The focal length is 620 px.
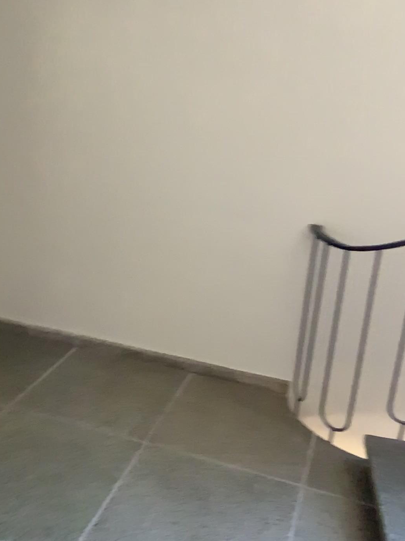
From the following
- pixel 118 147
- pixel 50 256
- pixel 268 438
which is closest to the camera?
pixel 268 438

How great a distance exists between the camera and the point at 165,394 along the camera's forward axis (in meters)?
3.10

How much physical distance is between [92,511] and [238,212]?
1498mm

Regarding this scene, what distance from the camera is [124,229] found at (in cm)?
322

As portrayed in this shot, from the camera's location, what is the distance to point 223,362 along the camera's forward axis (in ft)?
10.8

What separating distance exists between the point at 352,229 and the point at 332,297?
0.34 metres

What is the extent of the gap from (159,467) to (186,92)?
1685 mm

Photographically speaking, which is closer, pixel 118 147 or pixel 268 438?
pixel 268 438

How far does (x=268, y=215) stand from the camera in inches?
118

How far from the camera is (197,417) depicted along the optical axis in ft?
9.60

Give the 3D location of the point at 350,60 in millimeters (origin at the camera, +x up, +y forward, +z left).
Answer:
(903, 2675, -632)

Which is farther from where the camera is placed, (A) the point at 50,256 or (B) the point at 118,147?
(A) the point at 50,256

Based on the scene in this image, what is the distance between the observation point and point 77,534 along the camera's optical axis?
215 centimetres

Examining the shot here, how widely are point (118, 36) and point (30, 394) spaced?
1.75 metres

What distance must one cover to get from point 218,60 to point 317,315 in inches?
50.8

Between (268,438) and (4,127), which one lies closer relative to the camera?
(268,438)

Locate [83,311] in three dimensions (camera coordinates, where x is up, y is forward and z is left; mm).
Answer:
(-230, 3427, 660)

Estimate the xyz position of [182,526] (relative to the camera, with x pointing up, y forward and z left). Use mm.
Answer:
(-914, 2242, 70)

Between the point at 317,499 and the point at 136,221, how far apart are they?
1571 millimetres

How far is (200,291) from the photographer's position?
320 centimetres

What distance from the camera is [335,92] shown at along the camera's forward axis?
2.73 m

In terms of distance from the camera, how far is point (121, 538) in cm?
216

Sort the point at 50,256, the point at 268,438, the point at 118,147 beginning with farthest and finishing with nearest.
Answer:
the point at 50,256 → the point at 118,147 → the point at 268,438
